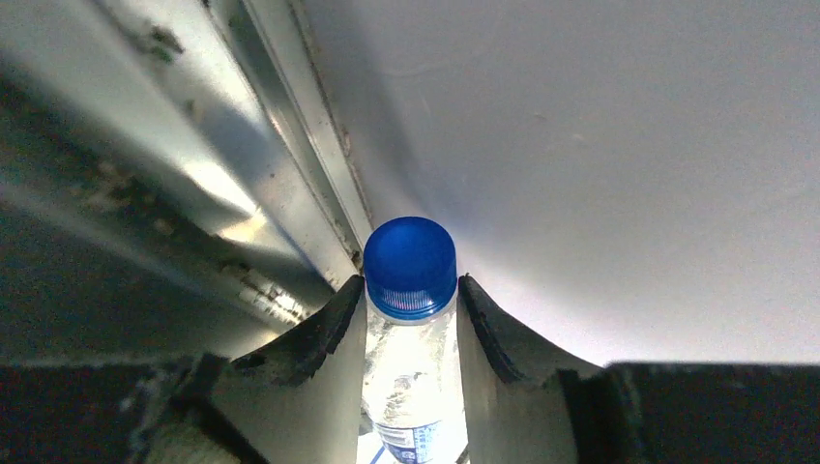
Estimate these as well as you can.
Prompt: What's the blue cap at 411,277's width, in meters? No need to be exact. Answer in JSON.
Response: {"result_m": 0.03}

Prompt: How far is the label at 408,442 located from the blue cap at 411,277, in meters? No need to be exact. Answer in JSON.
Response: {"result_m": 0.10}

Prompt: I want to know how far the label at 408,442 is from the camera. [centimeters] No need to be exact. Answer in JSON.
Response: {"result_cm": 19}

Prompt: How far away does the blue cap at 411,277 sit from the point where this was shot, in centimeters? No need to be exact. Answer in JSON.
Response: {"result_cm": 12}

